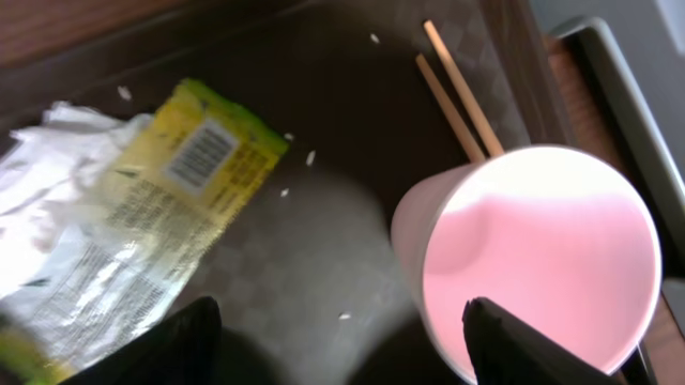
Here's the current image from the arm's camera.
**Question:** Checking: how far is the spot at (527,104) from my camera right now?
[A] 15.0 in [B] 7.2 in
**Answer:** [B]

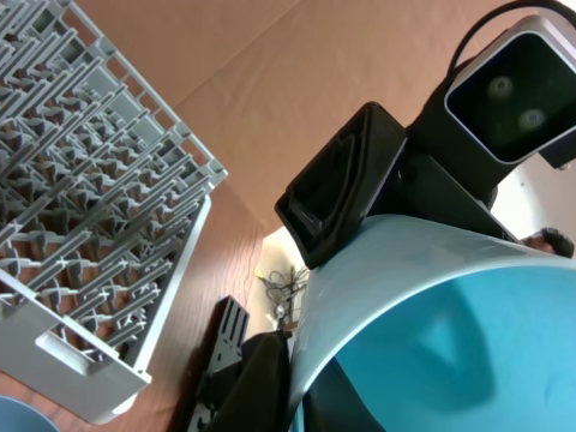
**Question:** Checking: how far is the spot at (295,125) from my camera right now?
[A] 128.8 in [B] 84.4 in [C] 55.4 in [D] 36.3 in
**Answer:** [D]

